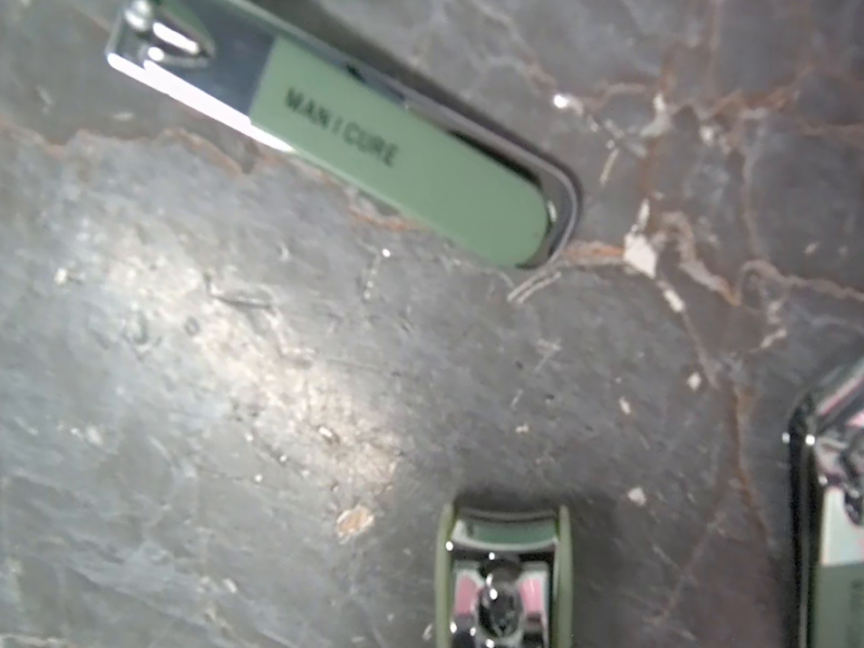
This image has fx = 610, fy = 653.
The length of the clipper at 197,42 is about 60 millimeters.
